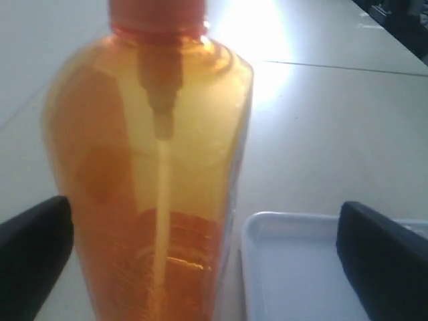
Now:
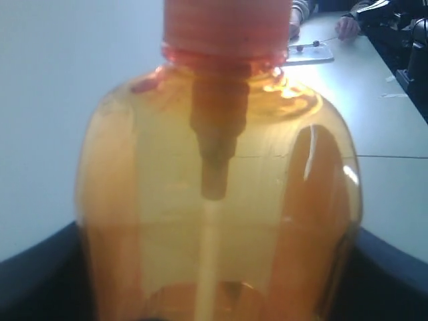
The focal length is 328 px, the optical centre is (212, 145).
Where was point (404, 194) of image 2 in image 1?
[402, 100]
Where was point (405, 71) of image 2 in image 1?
[381, 6]
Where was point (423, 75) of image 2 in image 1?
[399, 9]
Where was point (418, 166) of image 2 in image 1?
[410, 79]
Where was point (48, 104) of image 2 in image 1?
out of view
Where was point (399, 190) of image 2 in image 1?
[397, 96]
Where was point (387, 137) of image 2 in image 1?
[373, 56]
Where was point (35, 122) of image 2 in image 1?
out of view
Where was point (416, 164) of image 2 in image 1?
[408, 77]
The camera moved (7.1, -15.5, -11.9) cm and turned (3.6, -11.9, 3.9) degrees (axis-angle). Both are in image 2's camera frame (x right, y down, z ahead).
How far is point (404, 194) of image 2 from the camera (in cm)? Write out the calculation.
Same point in image 1: (402, 100)
Lens distortion: small
With the camera's turn undone = (402, 100) rotated by (-3.6, 11.9, -3.9) degrees = (501, 98)
Shift in x = 501 - 404 = 97 px
Pixels from centre = 501 - 212 = 289 px
Depth = (focal length · move right - pixels from centre · move ahead) / shift = (328 · 7.1 - 289 · (-11.9)) / 97 = (2328.8 - (-3439.1)) / 97 = 5767.9 / 97 = 59.5 cm
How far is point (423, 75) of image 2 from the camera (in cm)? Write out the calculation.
Same point in image 1: (399, 9)
Lens distortion: small
With the camera's turn undone = (399, 9) rotated by (-3.6, 11.9, -3.9) degrees = (485, -2)
Shift in y = -2 - 75 = -77 px
Pixels from centre = -2 - 145 = -147 px
Depth = (focal length · move down - pixels from centre · move ahead) / shift = (328 · (-15.5) - (-147) · (-11.9)) / (-77) = (-5084 - 1749.3) / (-77) = -6833.3 / (-77) = 88.7 cm
